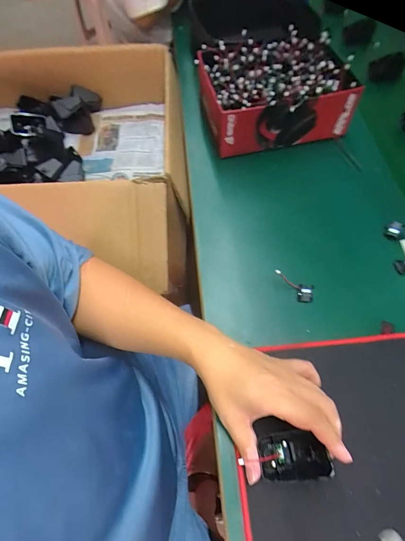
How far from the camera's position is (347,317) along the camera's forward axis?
40.8cm

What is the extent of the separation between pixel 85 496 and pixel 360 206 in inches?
19.49

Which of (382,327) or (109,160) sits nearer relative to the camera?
(382,327)

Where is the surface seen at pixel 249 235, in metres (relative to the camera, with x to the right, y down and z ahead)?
(0.074, -0.055, 0.473)

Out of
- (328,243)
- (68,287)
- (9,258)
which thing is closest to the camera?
(9,258)

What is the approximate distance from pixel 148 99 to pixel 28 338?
664mm

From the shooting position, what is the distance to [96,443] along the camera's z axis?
0.269 m

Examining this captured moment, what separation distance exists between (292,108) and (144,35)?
21.33 inches

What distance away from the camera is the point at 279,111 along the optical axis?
470 mm

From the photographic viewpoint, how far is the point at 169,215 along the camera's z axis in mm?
530

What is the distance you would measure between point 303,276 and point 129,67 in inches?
20.46

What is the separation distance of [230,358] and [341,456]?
0.448ft

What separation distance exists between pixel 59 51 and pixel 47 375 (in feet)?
2.092

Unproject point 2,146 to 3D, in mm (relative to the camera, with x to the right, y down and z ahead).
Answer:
(-406, -251, 609)

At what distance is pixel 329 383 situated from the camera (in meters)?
0.390

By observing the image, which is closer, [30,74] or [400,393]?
[400,393]

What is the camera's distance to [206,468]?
2.982 feet

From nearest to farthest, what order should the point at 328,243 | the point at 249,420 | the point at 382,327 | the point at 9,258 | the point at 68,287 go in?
the point at 9,258
the point at 249,420
the point at 68,287
the point at 382,327
the point at 328,243

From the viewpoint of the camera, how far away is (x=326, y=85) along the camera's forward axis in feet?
1.694

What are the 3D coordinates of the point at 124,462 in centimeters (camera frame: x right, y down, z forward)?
(-8.0, 19.5, 30.6)

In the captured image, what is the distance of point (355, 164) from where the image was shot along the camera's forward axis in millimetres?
504

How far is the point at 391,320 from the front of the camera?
39.9cm

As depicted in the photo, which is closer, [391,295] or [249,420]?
[249,420]
